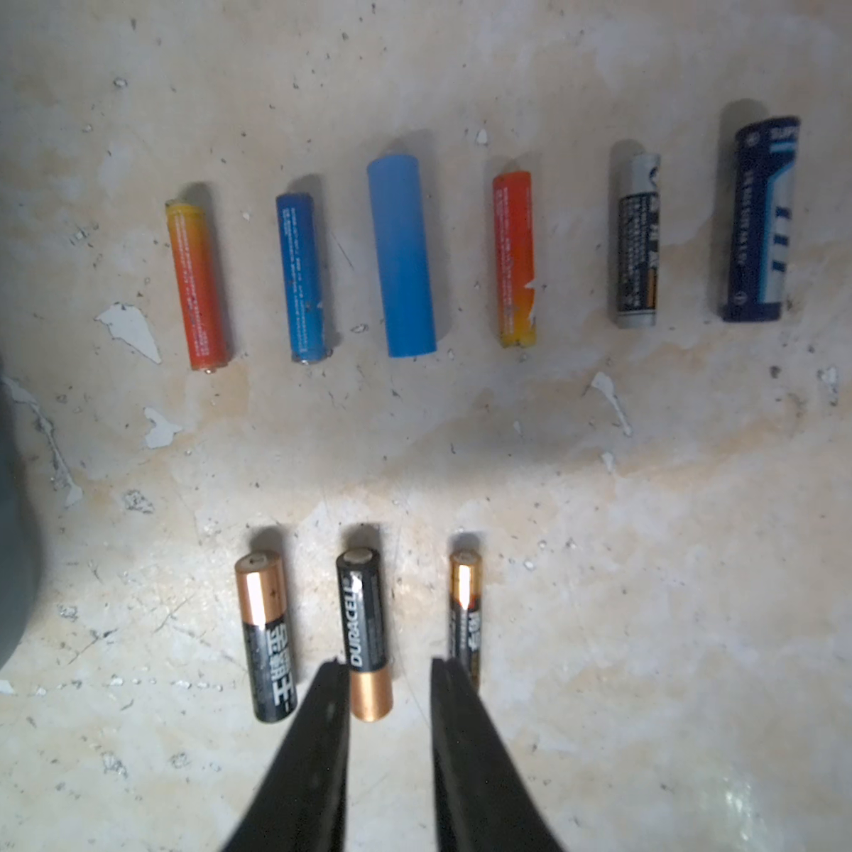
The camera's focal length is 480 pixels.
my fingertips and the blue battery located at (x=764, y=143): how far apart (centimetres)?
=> 15.5 cm
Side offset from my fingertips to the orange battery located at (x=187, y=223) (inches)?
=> left: 1.9 in
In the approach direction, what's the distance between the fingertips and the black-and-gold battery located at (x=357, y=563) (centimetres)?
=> 4.6 cm
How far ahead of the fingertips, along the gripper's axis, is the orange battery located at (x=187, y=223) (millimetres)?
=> 73 mm
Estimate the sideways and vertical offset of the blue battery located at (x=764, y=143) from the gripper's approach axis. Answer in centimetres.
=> right: 9.9 cm, up: 9.2 cm
